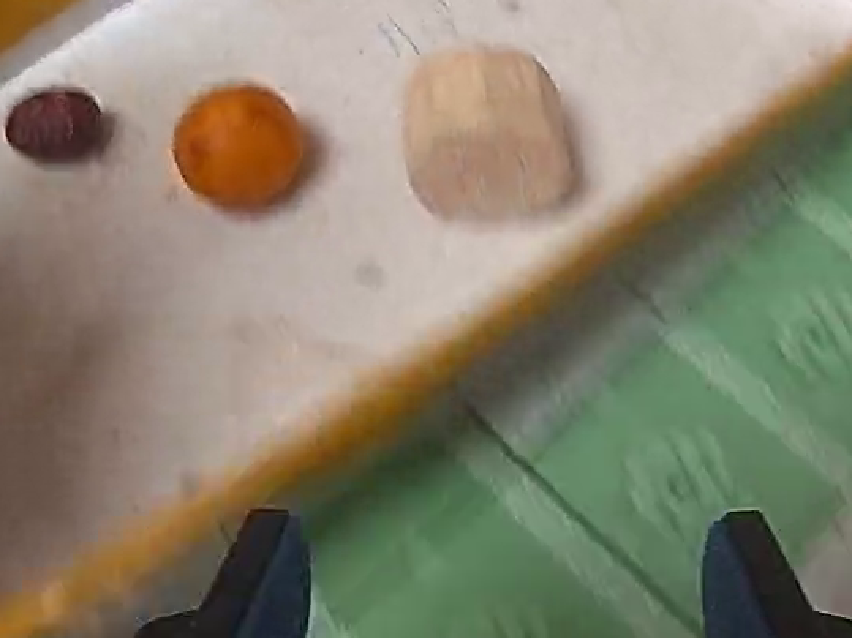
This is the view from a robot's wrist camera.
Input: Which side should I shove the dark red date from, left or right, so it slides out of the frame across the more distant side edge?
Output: Left
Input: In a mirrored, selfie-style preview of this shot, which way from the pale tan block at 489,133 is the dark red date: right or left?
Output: Right
